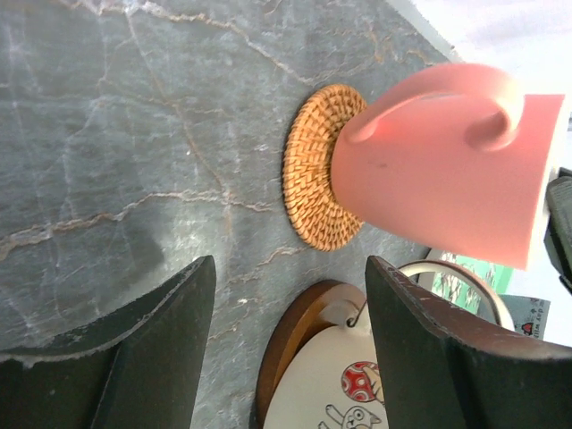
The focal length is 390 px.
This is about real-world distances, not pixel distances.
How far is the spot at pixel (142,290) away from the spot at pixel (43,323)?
3.4 centimetres.
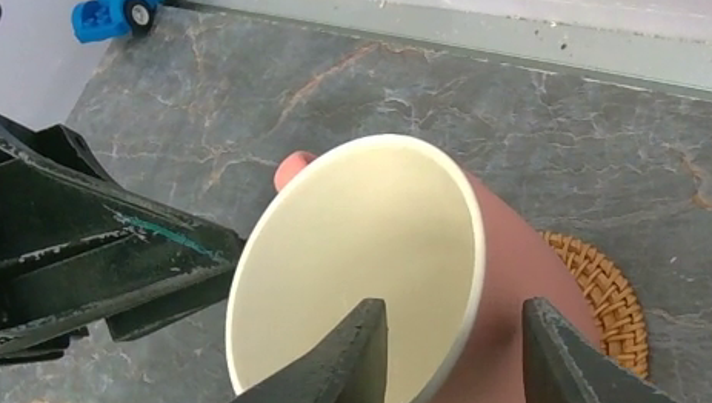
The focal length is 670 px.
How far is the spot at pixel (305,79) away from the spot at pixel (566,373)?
33.6 centimetres.
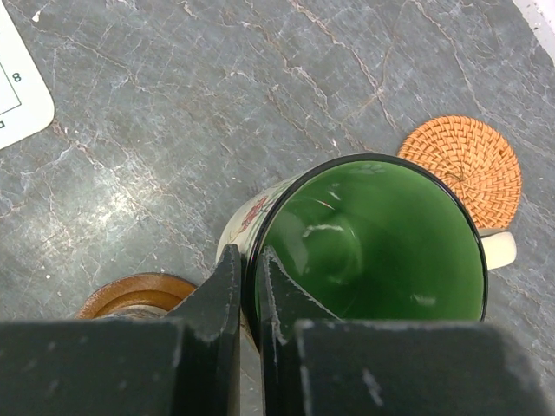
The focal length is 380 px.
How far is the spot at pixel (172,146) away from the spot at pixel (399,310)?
18.2 centimetres.
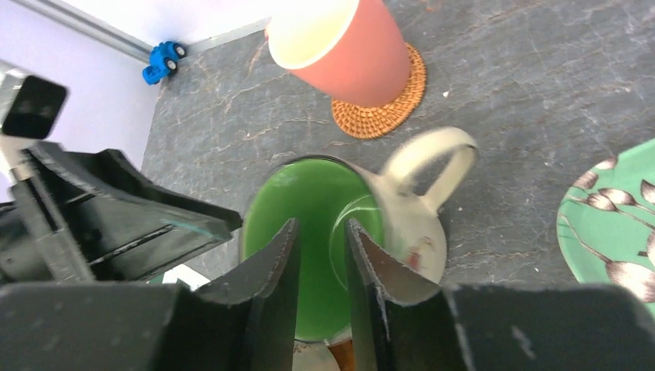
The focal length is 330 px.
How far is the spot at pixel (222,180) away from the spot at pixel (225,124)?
8.2 centimetres.
